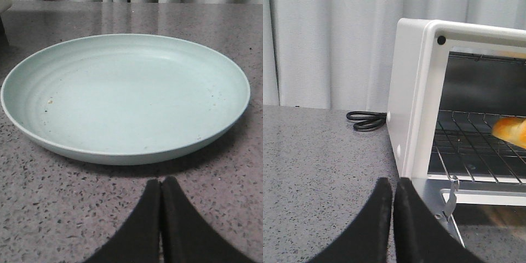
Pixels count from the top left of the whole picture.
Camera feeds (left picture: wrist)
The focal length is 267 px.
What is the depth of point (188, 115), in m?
0.231
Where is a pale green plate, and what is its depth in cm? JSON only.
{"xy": [125, 96], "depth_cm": 25.2}
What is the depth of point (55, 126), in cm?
21.3
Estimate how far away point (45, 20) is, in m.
0.429
